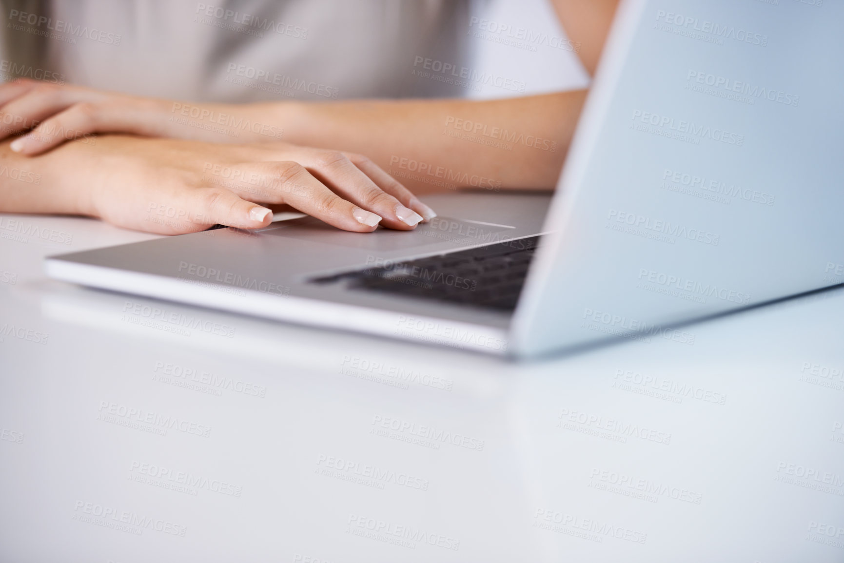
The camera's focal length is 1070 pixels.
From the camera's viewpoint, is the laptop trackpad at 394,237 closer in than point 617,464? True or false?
false
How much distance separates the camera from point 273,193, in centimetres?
53.3 centimetres
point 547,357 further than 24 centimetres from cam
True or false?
true
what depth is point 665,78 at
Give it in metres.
0.332 metres
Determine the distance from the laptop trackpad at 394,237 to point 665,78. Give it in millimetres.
186 millimetres
